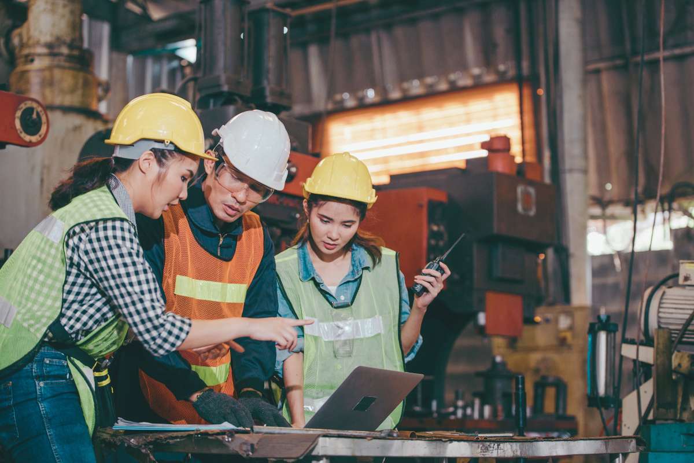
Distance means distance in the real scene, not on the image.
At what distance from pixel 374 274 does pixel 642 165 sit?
12.5ft

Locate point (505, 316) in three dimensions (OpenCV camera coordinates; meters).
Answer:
(0.86, 0.46, 4.60)

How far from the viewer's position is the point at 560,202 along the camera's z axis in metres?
5.86

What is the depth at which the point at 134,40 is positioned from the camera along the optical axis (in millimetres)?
6758

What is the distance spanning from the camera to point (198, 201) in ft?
8.29

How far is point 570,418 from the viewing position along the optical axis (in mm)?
4742

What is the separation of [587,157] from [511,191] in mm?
1619

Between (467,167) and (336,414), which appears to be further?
(467,167)

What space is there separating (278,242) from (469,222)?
1157 millimetres

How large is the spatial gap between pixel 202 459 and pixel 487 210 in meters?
2.50

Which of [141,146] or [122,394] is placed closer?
[141,146]

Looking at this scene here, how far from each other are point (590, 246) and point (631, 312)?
68cm

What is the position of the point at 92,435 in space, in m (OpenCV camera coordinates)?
(-0.59, 0.48, 1.97)

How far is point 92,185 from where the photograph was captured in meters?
1.99

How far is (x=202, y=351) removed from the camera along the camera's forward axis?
2137 millimetres

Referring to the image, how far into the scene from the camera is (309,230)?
2.83 metres

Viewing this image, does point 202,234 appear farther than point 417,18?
No

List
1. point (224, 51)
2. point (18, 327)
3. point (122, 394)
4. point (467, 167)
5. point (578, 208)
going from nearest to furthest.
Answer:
point (18, 327) → point (122, 394) → point (224, 51) → point (467, 167) → point (578, 208)

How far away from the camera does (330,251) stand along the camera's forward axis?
273cm

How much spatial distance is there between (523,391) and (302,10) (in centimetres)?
467

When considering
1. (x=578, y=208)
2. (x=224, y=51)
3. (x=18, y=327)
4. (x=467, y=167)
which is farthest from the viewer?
(x=578, y=208)

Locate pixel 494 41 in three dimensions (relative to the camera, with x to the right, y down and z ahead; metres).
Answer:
(1.12, -1.45, 6.45)

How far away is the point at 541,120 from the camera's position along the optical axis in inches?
239
